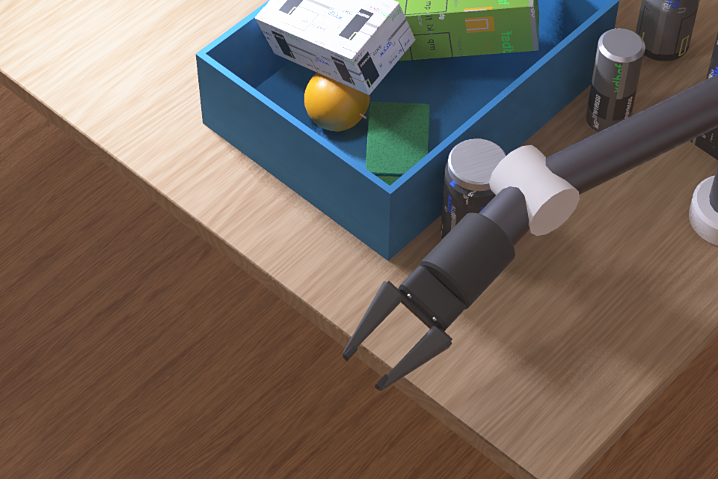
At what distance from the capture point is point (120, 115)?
201.5cm

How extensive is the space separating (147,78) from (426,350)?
0.591 m

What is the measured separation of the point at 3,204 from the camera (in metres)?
2.920

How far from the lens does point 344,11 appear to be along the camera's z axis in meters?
1.895

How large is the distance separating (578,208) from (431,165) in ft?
0.680

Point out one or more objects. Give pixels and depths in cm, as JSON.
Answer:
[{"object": "box", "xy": [339, 37], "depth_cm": 187.4}, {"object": "can", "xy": [615, 78], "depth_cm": 191.7}]

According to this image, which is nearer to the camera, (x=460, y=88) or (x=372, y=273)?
(x=372, y=273)

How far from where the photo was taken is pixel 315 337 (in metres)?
2.756

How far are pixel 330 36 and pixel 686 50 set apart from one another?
47.9cm

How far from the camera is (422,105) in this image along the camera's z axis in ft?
6.490

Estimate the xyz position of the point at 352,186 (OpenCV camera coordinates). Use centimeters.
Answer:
(-0.7, -5.8, 183.9)

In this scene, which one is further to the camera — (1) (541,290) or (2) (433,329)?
(1) (541,290)

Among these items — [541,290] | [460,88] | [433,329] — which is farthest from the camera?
[460,88]

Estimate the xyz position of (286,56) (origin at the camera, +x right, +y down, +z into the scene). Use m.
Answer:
(-0.086, -0.214, 1.969)

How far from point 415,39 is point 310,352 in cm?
87.5

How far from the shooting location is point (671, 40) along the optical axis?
6.685 ft

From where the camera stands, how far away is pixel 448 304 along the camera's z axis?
1681mm

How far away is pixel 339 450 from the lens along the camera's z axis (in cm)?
262.7
